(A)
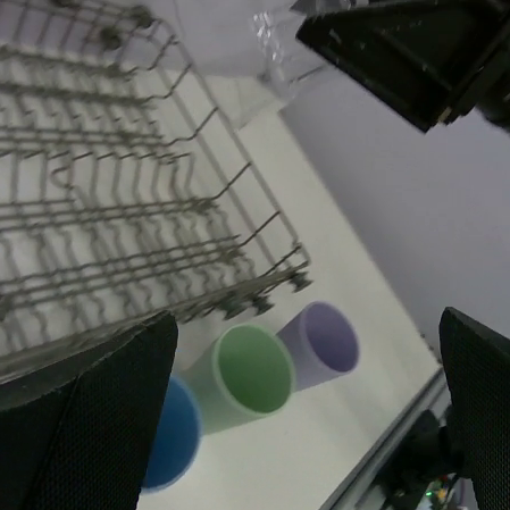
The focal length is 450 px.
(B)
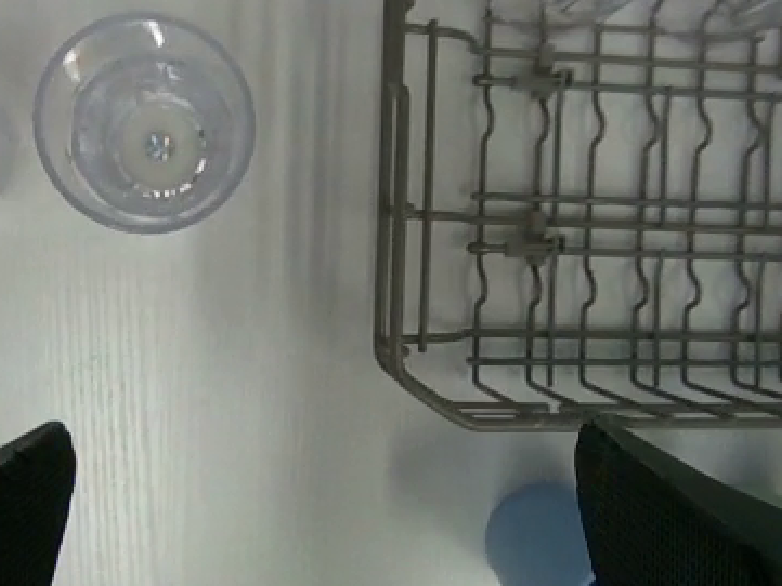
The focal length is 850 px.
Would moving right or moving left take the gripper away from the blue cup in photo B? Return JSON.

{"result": "left"}

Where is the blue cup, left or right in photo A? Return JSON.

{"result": "left"}

